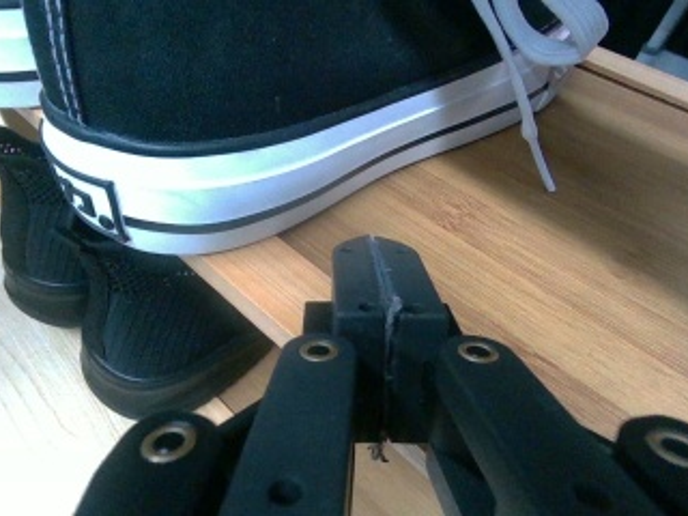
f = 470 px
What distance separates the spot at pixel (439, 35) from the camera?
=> 13.8cm.
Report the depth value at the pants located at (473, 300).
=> The camera can't see the pants from here.
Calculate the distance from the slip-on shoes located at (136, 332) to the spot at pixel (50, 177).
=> 9.3cm.
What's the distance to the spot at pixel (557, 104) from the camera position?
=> 20.4cm.
